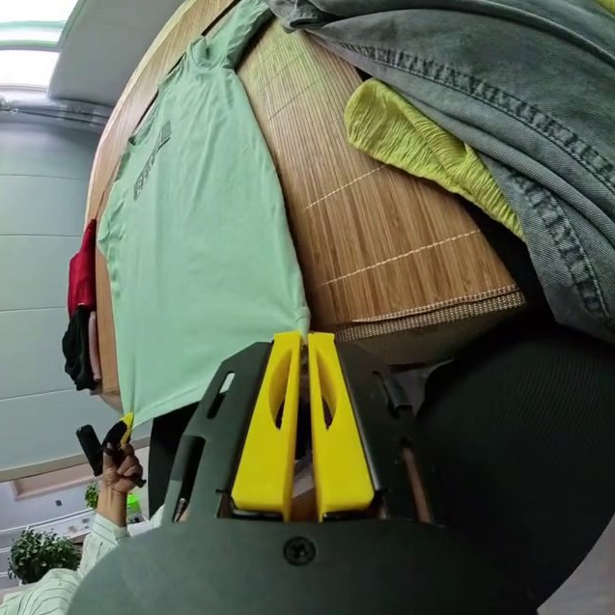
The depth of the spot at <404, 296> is 16.7 cm.
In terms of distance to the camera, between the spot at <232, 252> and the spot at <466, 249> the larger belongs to the spot at <232, 252>.
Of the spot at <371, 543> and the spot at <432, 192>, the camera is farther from the spot at <432, 192>.
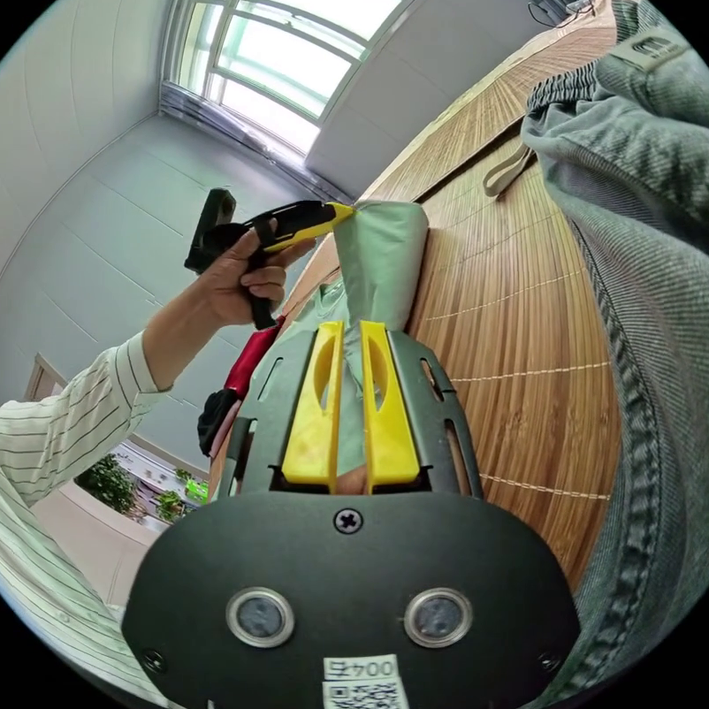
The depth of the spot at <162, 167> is 148.7 cm.
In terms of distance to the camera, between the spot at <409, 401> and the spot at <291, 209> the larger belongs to the spot at <291, 209>.
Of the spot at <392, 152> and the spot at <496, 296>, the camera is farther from the spot at <392, 152>.
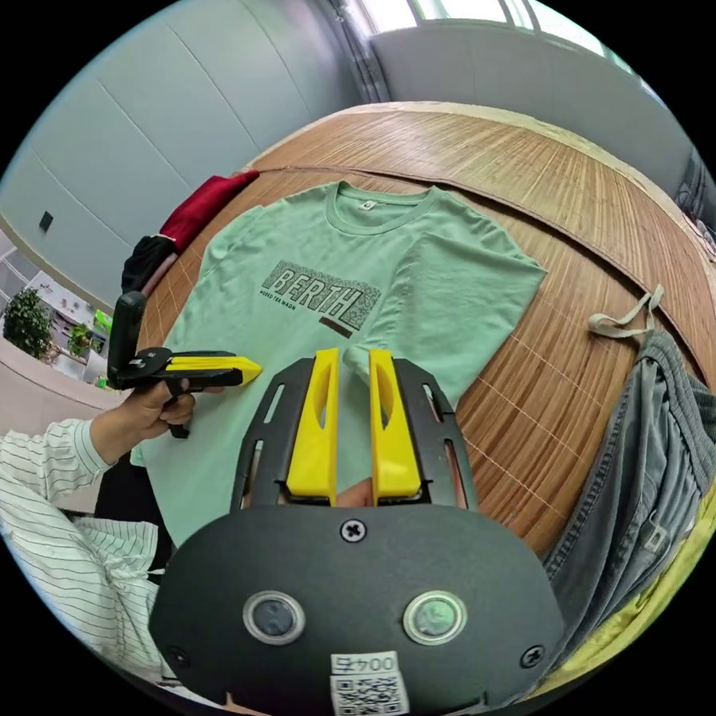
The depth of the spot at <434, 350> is 22.8 cm.
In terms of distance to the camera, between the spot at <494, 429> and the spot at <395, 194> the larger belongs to the spot at <395, 194>.
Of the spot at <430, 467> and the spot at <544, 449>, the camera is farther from the spot at <544, 449>.
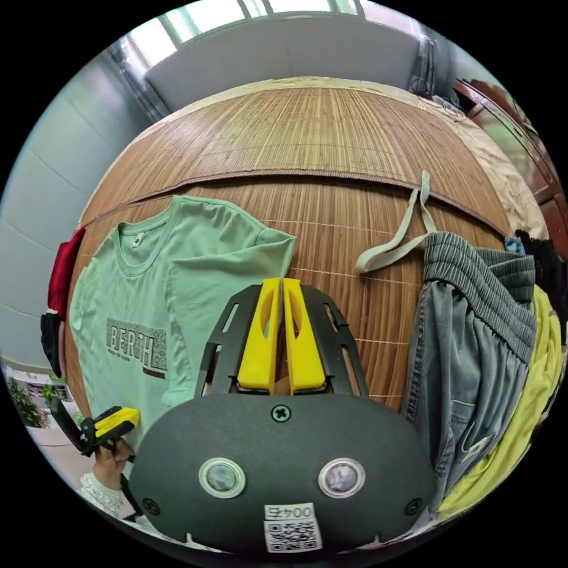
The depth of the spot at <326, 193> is 20.4 cm.
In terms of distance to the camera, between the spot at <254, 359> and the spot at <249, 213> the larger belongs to the spot at <249, 213>.
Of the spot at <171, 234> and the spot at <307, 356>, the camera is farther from the spot at <171, 234>.
